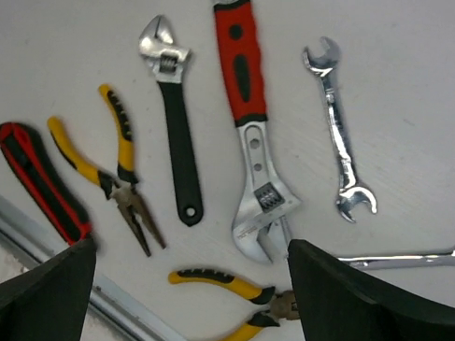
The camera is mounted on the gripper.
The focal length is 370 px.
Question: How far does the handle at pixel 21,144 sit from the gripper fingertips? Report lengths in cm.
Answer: 26.7 centimeters.

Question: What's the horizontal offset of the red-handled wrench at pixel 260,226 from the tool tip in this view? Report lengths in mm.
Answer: Right by 58 millimeters.

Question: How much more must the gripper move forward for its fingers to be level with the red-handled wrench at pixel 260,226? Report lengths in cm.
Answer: 10.4 centimeters.

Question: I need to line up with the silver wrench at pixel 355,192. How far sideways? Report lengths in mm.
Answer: Right by 138 millimeters.

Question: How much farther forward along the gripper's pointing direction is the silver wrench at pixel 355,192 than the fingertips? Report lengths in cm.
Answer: 12.2 centimeters.

